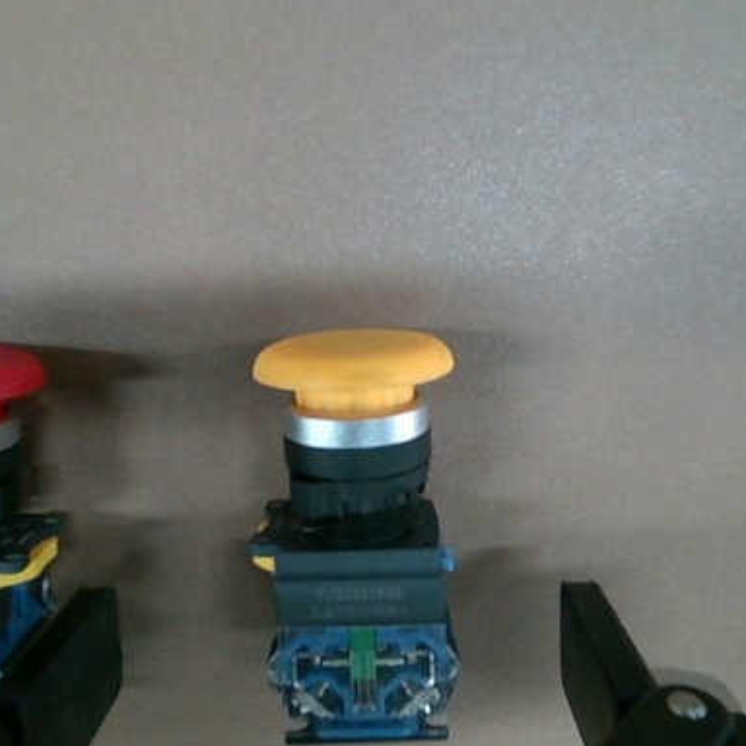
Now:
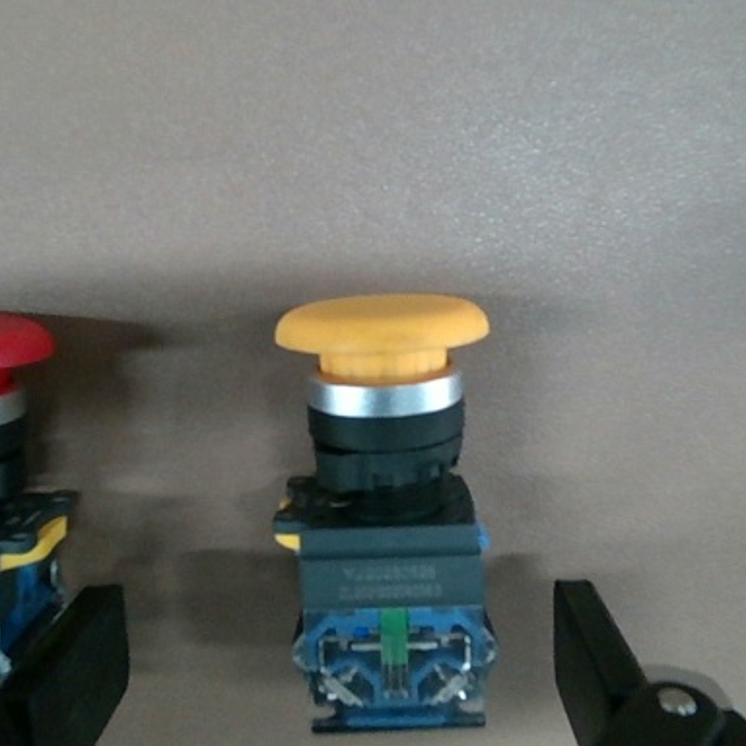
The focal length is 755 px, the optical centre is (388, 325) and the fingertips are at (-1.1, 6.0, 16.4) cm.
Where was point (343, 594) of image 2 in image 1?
[315, 613]
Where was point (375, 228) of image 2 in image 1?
[351, 265]
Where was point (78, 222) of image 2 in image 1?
[71, 259]
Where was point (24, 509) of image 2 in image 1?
[17, 530]
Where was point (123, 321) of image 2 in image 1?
[113, 352]
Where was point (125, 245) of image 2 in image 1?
[114, 280]
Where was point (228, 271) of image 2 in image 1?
[212, 305]
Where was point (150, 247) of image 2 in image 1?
[138, 282]
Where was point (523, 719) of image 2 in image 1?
[489, 731]
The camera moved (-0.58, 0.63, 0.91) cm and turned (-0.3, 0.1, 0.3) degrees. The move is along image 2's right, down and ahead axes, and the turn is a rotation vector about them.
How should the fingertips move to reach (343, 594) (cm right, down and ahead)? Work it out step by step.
Match in image 1: (315, 613)
Lens distortion: small
With the camera's turn undone = (315, 613) rotated by (0.3, -0.1, -0.3) degrees = (315, 609)
Shift in x = 315 - 343 = -28 px
Pixels from centre = 315 - 388 = -73 px
Depth = (focal length · move right - pixels from centre · move ahead) / shift = (755 · (-0.58) - (-73) · 0.91) / (-28) = (-437.9 - (-66.43)) / (-28) = -371.47 / (-28) = 13.3 cm
Right of the camera = (x - centre x) · depth / focal length = (343 - 388) · 13.3 / 755 = -0.8 cm
Down from the camera = (y - centre y) · depth / focal length = (594 - 325) · 13.3 / 755 = 4.7 cm
From the fingertips = (right, down, depth) - fingertips = (-0.8, 4.7, 13.3) - (-1.1, 6.0, 16.4) = (0.3, -1.3, -3.1) cm
Would closing now pinch that exact spot? maybe
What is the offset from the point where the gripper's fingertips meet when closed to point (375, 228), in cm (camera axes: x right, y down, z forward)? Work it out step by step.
Match in image 1: (351, 265)
Lens distortion: small
With the camera's turn undone = (351, 265) rotated by (0.3, -0.1, -0.3) degrees = (349, 261)
Shift in y = 261 - 228 = 33 px
Pixels from centre = 261 - 325 = -64 px
Depth = (focal length · move down - pixels from centre · move ahead) / shift = (755 · 0.63 - (-64) · 0.91) / 33 = (475.65 - (-58.24)) / 33 = 533.89 / 33 = 16.2 cm
Right of the camera = (x - centre x) · depth / focal length = (375 - 388) · 16.2 / 755 = -0.3 cm
Down from the camera = (y - centre y) · depth / focal length = (228 - 325) · 16.2 / 755 = -2.1 cm
From the fingertips = (right, down, depth) - fingertips = (-0.3, -2.1, 16.2) - (-1.1, 6.0, 16.4) = (0.8, -8.1, -0.2) cm
Would closing now pinch that exact spot? no
